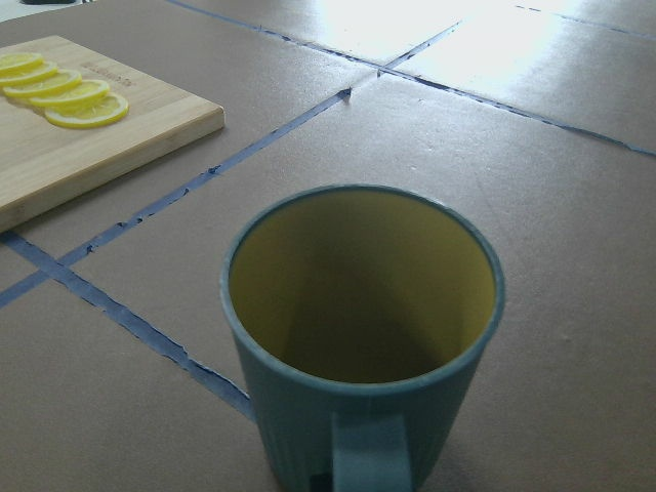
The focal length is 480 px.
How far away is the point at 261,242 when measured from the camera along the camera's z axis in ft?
0.51

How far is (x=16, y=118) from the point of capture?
35.3 centimetres

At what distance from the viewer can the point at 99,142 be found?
0.34 metres

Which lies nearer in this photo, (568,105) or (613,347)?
(613,347)

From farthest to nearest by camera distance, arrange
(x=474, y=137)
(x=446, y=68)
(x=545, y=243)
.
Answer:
1. (x=446, y=68)
2. (x=474, y=137)
3. (x=545, y=243)

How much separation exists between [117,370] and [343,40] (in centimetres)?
49.0

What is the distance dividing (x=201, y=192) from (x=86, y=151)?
0.275ft

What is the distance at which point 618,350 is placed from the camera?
24.9 cm

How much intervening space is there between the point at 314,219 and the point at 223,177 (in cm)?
19.3

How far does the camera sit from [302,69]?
502 mm

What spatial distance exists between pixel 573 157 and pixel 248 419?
347mm

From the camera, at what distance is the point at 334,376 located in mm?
209

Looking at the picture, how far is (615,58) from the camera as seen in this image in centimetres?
61.5

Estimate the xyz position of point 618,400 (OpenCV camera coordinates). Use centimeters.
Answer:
(13.8, 7.2, 22.6)

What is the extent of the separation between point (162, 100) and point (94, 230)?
0.15 metres

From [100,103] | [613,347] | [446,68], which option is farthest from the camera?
[446,68]

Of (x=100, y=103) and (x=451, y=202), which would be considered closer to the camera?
(x=451, y=202)

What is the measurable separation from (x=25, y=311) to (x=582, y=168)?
1.324ft

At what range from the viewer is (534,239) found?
31.5 centimetres

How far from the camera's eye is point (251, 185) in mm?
337

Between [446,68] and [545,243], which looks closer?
[545,243]

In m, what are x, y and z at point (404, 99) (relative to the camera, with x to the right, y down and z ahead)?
(0.074, -0.145, 0.464)

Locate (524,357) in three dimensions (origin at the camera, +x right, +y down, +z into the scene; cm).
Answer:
(9.9, 5.5, 24.1)
